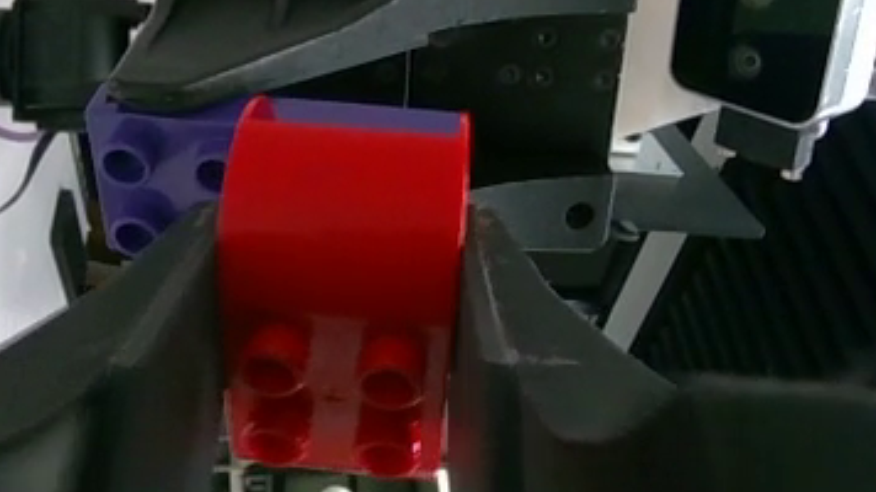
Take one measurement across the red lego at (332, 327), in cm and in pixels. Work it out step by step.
Actual size: about 5.2 cm
Edges: (321, 468), (351, 107)
Size in pixels = sqrt((351 - 321)^2 + (468 - 107)^2) = 362 px
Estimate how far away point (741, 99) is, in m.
0.241
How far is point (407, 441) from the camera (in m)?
0.133
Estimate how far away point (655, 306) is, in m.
3.924
